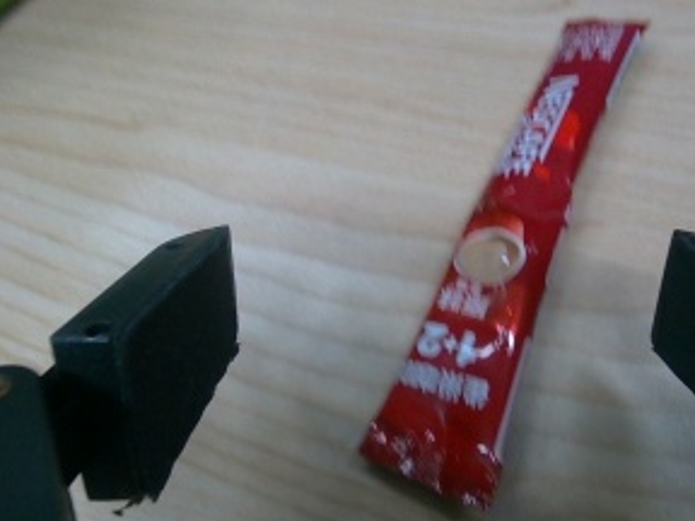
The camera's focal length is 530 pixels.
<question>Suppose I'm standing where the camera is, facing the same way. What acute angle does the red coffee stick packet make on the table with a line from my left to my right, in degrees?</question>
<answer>63</answer>
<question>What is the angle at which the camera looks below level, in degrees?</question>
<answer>59</answer>
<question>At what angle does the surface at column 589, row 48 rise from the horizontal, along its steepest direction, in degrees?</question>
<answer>11</answer>
